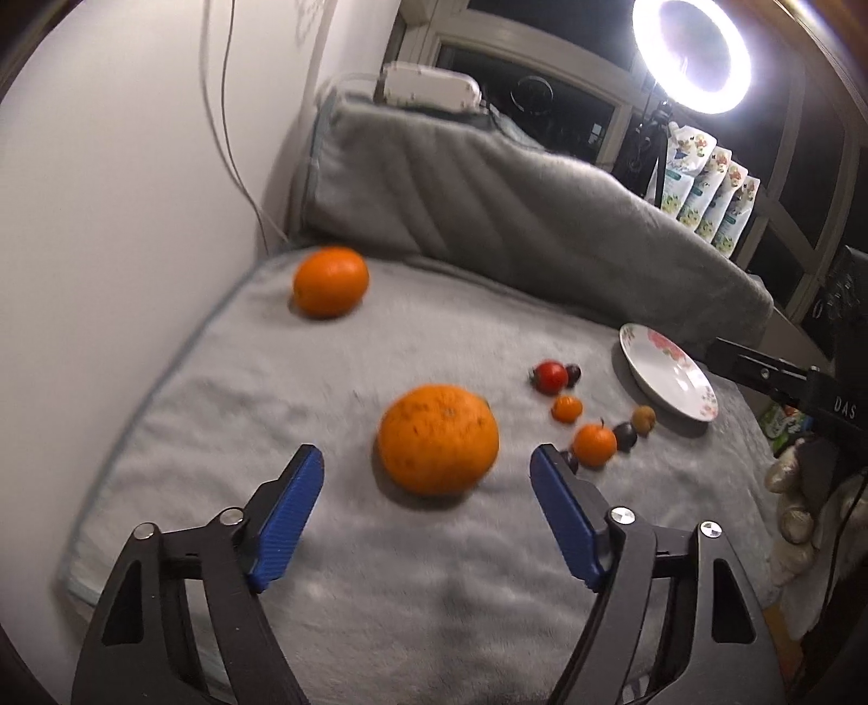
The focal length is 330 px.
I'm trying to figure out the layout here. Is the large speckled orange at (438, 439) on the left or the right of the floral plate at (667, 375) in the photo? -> left
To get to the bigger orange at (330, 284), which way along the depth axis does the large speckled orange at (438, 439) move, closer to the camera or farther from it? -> farther
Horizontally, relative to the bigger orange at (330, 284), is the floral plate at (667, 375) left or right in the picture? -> right
